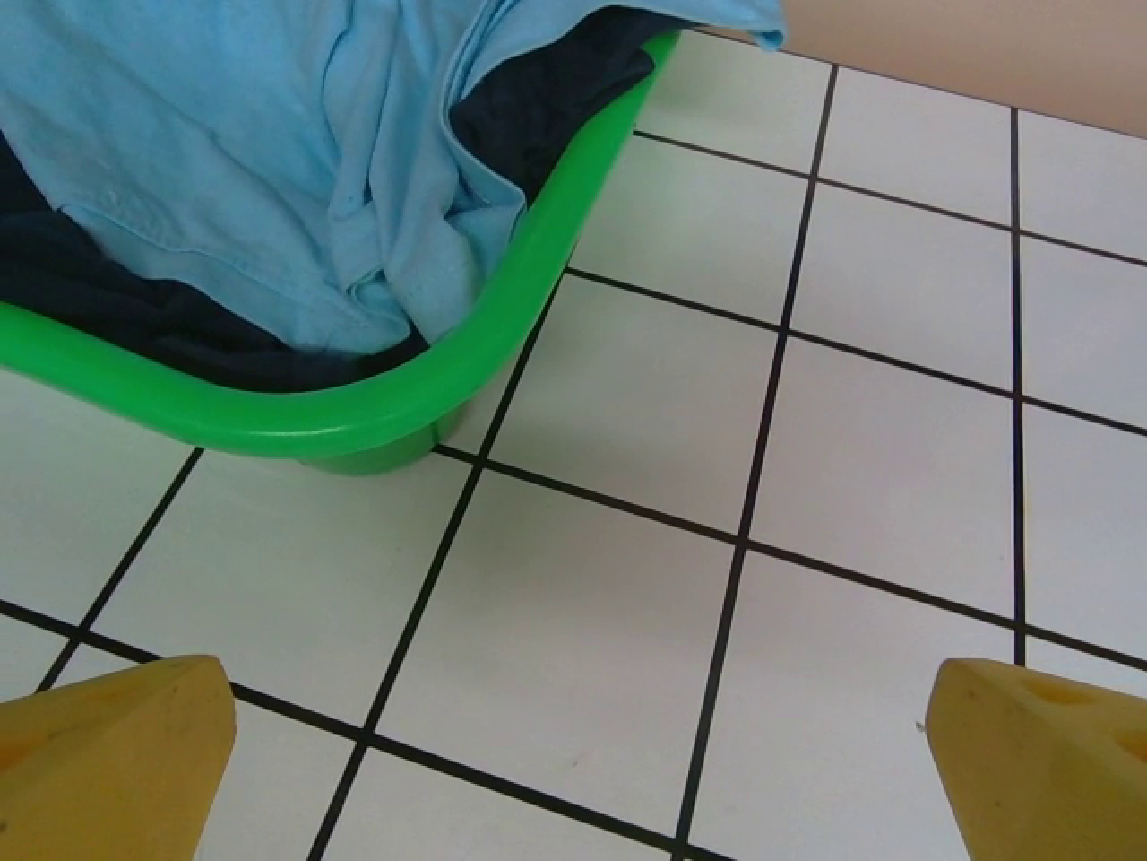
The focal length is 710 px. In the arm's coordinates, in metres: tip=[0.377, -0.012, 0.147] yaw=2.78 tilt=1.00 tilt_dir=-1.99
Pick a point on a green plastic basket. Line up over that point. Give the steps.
Green plastic basket: at (538, 287)
Where the gripper would land: (538, 784)
Error right in the image ≈ -0.007 m
Error up in the image ≈ 0.108 m
Image right, in the arm's axes = (cos(yaw), sin(yaw)) = (cos(2.78), sin(2.78)) = (-0.935, 0.354)
Image up, in the arm's axes = (-sin(yaw), cos(yaw)) = (-0.354, -0.935)
Move = error right * image right + error up * image up = -0.007 * (-0.935, 0.354) + 0.108 * (-0.354, -0.935) = (-0.032, -0.103) m
Goal = tip + move = (0.377, -0.012) + (-0.032, -0.103) = (0.345, -0.115) m
Length of the move = sqrt((-0.032)^2 + (-0.103)^2) = 0.108 m
Lined up before moving (within 0.02 m)? 0.108 >= 0.02, so no
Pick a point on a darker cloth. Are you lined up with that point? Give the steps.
Darker cloth: at (538, 99)
Where the gripper would land: (538, 784)
Error right in the image ≈ -0.009 m
Error up in the image ≈ 0.171 m
Image right, in the arm's axes = (cos(yaw), sin(yaw)) = (cos(2.78), sin(2.78)) = (-0.935, 0.354)
Image up, in the arm's axes = (-sin(yaw), cos(yaw)) = (-0.354, -0.935)
Move = error right * image right + error up * image up = -0.009 * (-0.935, 0.354) + 0.171 * (-0.354, -0.935) = (-0.052, -0.163) m
Goal = tip + move = (0.377, -0.012) + (-0.052, -0.163) = (0.325, -0.175) m
Length of the move = sqrt((-0.052)^2 + (-0.163)^2) = 0.171 m
Lined up (within 0.02 m)? 0.171 >= 0.02, so no
